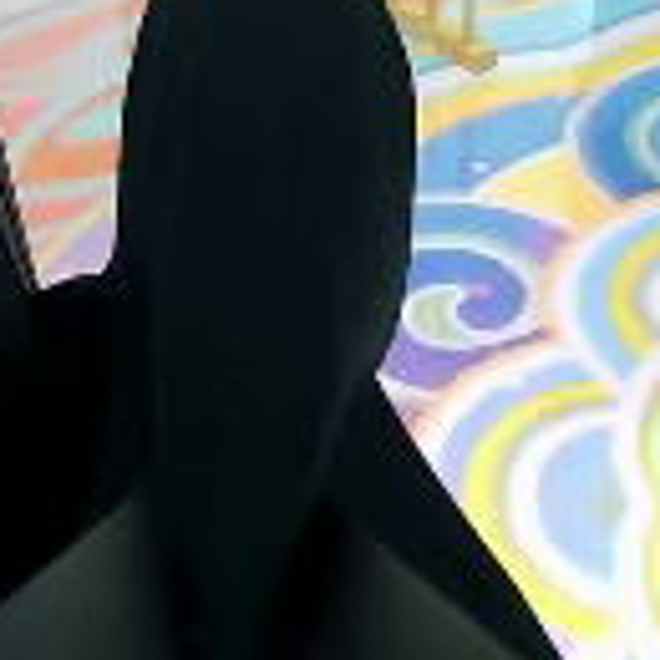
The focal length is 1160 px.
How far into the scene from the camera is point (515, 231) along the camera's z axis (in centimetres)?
67.0

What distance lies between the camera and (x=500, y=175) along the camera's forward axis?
27.95 inches

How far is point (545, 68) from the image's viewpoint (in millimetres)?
798

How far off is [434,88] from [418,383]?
0.278 m

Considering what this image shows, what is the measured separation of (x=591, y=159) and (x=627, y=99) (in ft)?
0.232

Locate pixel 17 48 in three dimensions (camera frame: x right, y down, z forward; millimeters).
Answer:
(-238, -215, 874)

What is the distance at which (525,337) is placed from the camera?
60.4cm

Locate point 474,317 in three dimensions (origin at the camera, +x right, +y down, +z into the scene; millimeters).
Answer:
(75, -6, 618)

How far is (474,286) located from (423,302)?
0.098 feet

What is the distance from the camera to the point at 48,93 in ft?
2.686

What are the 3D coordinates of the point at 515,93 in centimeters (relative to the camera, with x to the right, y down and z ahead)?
(12.0, -15.4, 77.7)

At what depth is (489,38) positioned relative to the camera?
83.3 centimetres

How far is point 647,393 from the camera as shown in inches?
22.39

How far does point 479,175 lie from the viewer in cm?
71.2

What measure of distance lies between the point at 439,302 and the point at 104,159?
10.05 inches

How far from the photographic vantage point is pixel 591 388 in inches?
22.56

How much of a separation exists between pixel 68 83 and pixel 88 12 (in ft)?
0.355

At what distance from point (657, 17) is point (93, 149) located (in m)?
0.399
